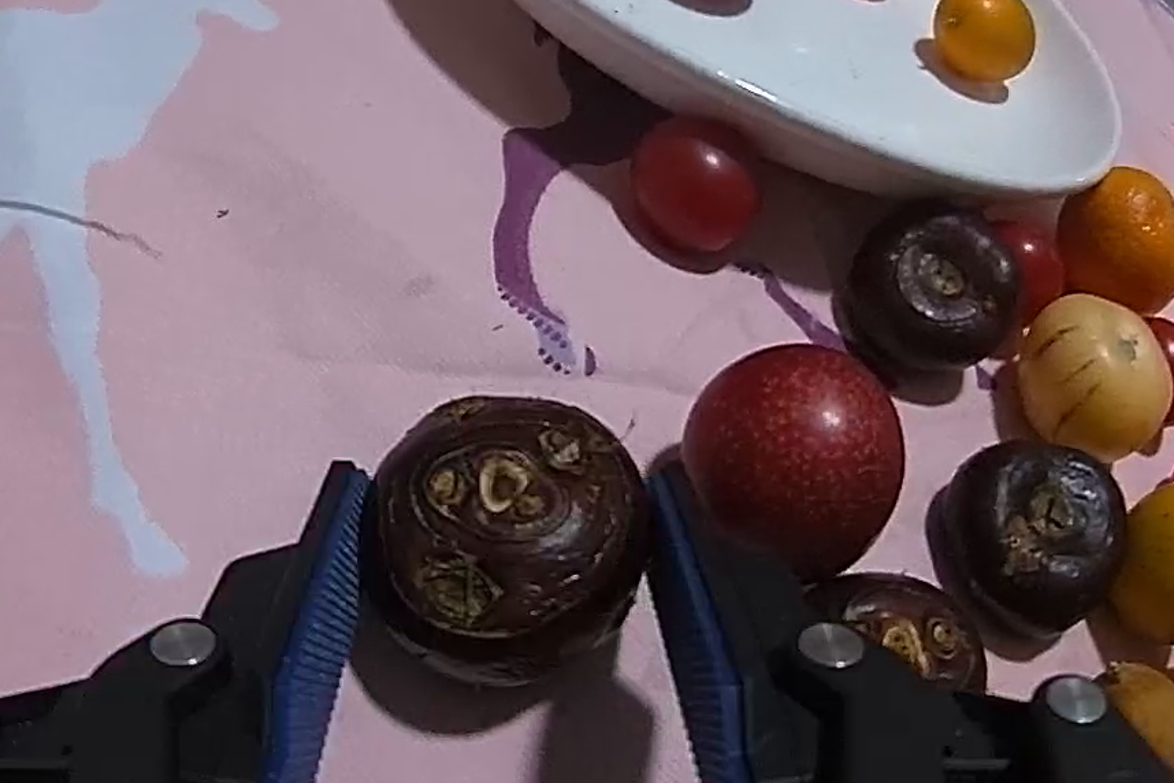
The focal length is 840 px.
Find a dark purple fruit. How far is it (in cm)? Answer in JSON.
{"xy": [504, 553], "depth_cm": 10.1}
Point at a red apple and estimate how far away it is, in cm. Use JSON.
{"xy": [792, 442], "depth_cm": 12.2}
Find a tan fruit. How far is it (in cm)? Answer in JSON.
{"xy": [1143, 696], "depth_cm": 10.4}
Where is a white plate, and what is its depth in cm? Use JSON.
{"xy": [824, 71], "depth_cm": 23.9}
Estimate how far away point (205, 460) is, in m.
0.131
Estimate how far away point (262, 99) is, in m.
0.189
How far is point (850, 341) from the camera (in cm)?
18.2
